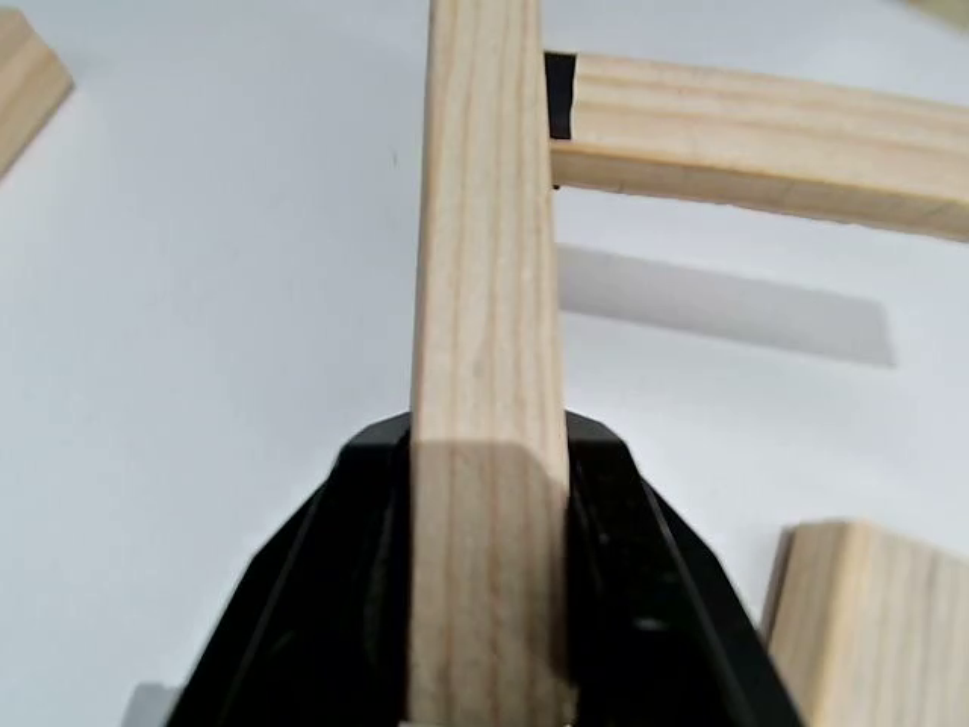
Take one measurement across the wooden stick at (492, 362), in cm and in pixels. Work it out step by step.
Physical size ≈ 2.4 cm
Endpoints: (414, 362), (560, 363)
Size in pixels = √((560 - 414)² + (363 - 362)²) = 146 px
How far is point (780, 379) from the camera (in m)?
0.130
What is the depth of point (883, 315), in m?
0.140
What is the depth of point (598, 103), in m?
0.104
